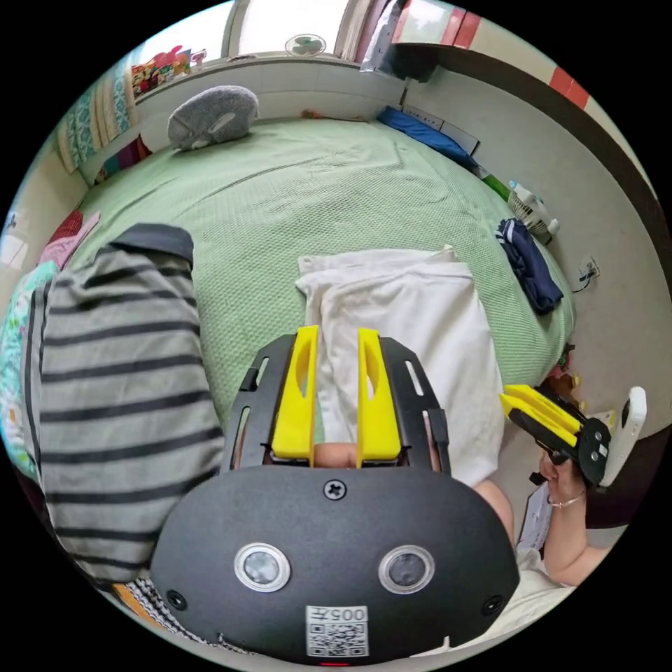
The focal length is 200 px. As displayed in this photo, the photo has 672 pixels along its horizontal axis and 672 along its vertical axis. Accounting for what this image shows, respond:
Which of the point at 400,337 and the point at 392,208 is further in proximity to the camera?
the point at 392,208

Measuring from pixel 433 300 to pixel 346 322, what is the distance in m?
0.16

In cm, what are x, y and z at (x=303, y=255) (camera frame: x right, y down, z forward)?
(-6.1, -15.1, 32.1)

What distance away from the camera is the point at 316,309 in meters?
0.28

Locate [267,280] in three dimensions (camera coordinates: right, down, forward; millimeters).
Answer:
(-114, -98, 294)

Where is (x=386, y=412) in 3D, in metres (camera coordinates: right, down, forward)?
(0.019, 0.029, 0.076)

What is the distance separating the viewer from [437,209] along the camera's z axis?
428 millimetres

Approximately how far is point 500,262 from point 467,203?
29.1cm

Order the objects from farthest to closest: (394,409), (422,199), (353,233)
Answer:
(422,199)
(353,233)
(394,409)

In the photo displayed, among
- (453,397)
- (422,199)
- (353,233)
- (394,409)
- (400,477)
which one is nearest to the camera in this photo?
(400,477)

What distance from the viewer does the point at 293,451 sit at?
0.203 ft

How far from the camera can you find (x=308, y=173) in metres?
0.42

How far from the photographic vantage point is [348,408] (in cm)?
24.6

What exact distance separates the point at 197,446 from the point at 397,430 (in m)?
0.18

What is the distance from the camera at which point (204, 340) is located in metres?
0.25

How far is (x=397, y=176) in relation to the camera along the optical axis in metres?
0.47

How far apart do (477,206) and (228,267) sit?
2.753ft

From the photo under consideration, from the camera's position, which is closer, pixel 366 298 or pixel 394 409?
pixel 394 409

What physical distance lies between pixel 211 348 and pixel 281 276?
0.16 meters

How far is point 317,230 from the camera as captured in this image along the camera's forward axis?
0.34 metres

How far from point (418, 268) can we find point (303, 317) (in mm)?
229

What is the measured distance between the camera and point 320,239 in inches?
13.31
